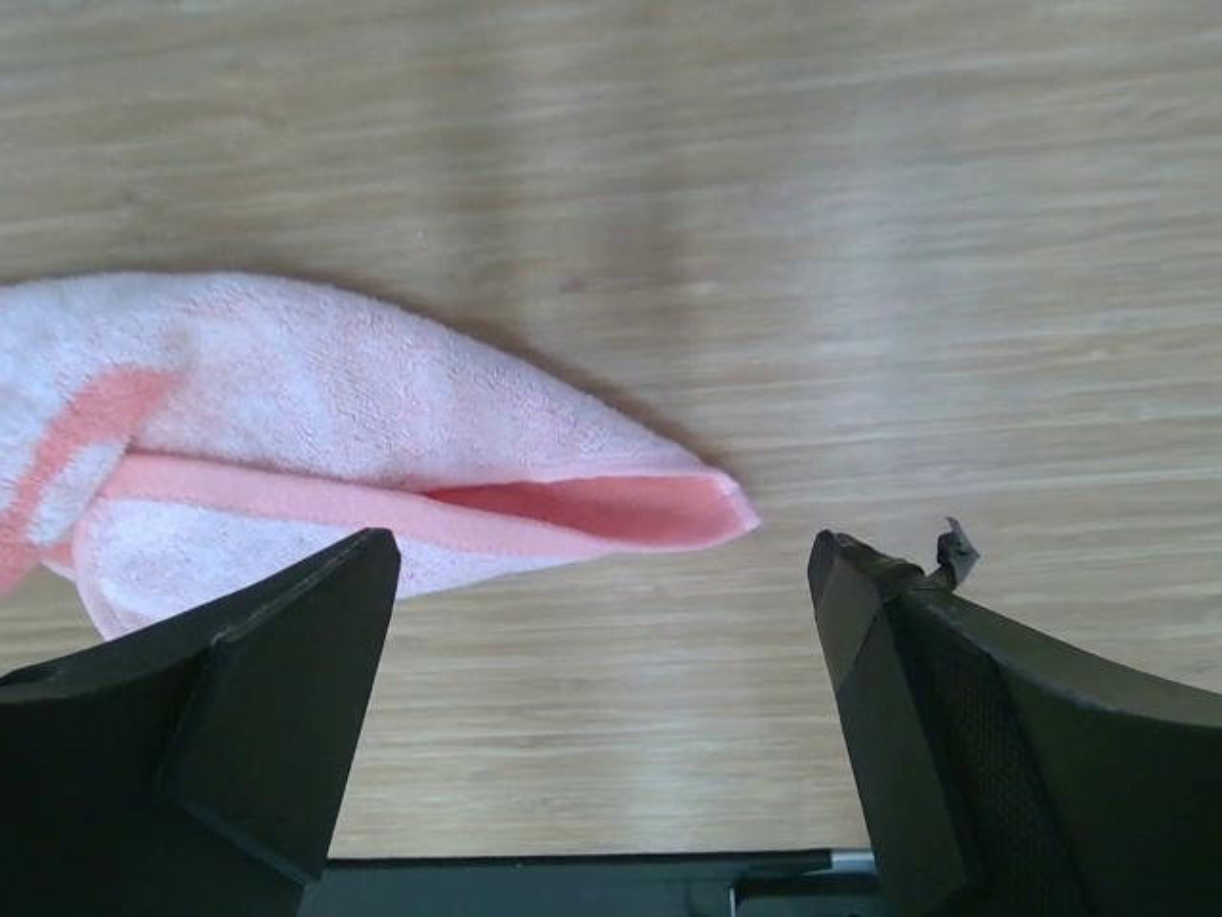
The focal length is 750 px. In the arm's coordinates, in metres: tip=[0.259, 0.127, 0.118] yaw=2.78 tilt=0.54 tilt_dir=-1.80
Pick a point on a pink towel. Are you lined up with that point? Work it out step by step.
Pink towel: pixel (205, 428)
Going straight down, the gripper lands at: (632, 404)
Error right in the image ≈ -0.150 m
Error up in the image ≈ -0.012 m
Image right, in the arm's axes = (cos(yaw), sin(yaw)) = (cos(2.78), sin(2.78)) = (-0.935, 0.354)
Image up, in the arm's axes = (-sin(yaw), cos(yaw)) = (-0.354, -0.935)
Move = error right · image right + error up · image up = -0.150 · (-0.935, 0.354) + (-0.012) · (-0.354, -0.935) = (0.144, -0.042) m
Target = tip + move = (0.259, 0.127) + (0.144, -0.042) = (0.403, 0.085) m
Distance to move = √(0.144² + (-0.042)²) = 0.150 m
Lined up (within 0.02 m)? 0.150 ≥ 0.02, so no
